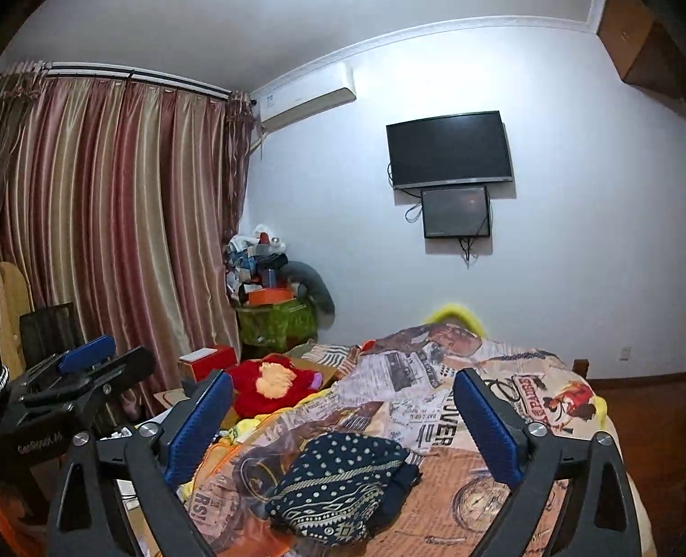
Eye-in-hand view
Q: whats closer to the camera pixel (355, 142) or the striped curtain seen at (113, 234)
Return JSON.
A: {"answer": "striped curtain seen at (113, 234)"}
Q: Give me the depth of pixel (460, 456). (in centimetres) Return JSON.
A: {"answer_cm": 42.5}
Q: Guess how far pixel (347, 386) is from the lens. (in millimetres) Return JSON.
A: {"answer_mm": 787}
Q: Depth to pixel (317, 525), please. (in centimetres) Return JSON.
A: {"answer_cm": 25.0}
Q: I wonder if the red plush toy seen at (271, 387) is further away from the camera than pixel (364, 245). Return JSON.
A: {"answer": false}
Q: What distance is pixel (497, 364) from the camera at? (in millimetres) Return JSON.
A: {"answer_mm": 745}
